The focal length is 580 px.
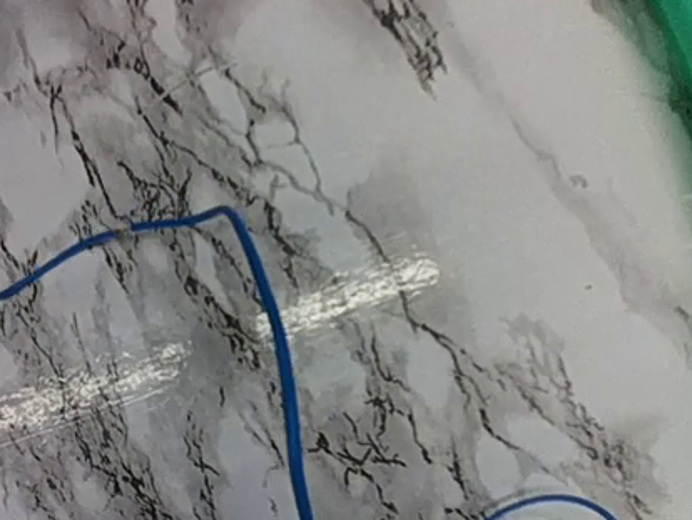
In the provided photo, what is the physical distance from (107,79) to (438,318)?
11.5cm

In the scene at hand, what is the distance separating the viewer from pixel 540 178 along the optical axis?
17.2cm

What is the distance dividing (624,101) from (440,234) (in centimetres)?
9.0

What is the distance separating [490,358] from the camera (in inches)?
6.36

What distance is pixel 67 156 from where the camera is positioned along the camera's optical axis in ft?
0.469

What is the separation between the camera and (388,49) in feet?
0.546

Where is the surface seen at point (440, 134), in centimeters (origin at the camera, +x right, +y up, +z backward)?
(2.8, 3.7, -16.6)

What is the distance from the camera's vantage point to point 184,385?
0.143 m

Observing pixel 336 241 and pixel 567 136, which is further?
pixel 567 136

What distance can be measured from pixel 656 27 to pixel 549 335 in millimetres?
132

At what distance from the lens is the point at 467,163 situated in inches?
6.57

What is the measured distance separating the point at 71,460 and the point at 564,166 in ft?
0.555

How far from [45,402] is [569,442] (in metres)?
0.152

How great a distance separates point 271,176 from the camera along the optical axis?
15.4 centimetres

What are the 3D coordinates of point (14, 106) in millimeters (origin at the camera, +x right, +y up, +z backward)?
(-93, 44, -141)

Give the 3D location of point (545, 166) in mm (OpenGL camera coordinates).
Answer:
(63, 29, -173)

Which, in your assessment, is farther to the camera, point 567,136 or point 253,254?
point 567,136

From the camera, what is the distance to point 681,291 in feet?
0.591

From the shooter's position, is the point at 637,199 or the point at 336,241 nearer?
the point at 336,241

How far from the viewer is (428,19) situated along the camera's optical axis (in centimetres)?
17.1
